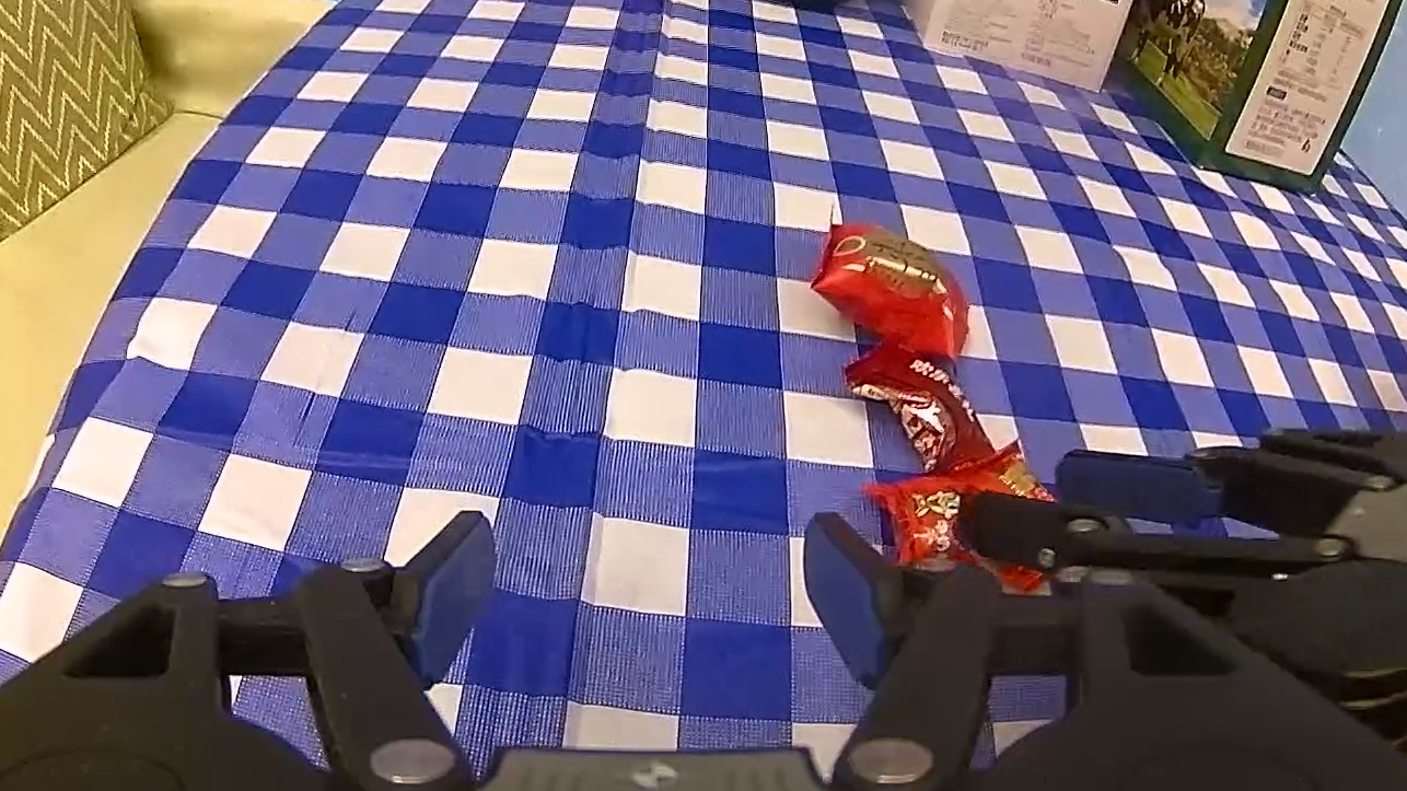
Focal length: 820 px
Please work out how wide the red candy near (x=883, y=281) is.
0.034 meters
